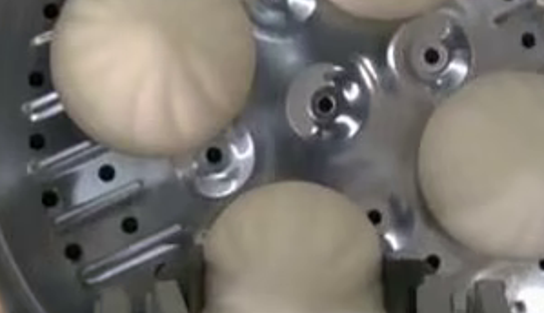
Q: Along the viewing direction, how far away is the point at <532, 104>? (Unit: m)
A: approx. 0.217 metres
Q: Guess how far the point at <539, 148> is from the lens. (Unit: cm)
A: approx. 21.2 centimetres
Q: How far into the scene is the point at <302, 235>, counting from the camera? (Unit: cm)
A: approx. 23.3 centimetres
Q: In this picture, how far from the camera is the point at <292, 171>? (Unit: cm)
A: approx. 24.8 centimetres
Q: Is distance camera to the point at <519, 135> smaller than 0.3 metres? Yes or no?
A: yes
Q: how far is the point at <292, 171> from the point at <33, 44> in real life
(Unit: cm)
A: approx. 11.6 centimetres
